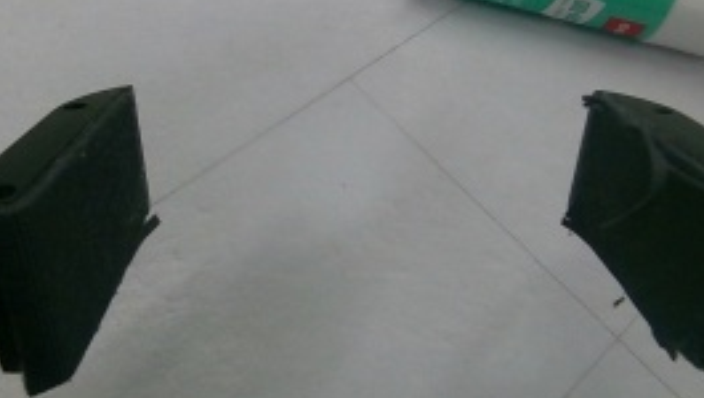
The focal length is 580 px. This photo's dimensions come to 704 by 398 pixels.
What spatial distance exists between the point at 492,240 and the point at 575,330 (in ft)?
0.088

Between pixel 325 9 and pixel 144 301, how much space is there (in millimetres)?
98

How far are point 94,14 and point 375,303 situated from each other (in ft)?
0.375

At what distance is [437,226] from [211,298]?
0.056 m

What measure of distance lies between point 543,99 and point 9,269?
139 millimetres

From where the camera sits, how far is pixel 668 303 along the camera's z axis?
8.1 cm

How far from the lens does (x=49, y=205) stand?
71 mm

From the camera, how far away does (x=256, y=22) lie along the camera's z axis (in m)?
0.165

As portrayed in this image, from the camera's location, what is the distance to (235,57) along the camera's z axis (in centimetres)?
15.9

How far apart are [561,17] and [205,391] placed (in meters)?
0.139

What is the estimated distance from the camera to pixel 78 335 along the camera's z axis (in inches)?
3.16

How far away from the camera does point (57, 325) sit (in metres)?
0.074

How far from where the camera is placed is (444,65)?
165 millimetres

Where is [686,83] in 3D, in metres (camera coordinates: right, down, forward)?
(0.096, -0.034, 0.170)

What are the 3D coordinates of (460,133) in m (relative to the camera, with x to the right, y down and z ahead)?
(0.029, -0.017, 0.155)

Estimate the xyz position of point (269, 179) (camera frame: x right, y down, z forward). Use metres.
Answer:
(-0.021, -0.005, 0.143)

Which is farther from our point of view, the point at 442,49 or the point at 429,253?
the point at 442,49

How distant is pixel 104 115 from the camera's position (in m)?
0.088

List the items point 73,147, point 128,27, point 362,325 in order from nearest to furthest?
point 73,147
point 362,325
point 128,27

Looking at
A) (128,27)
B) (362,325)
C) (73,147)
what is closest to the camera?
(73,147)

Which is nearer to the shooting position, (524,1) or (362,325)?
(362,325)

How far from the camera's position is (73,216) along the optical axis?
77mm

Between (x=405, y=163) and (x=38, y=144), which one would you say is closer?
(x=38, y=144)
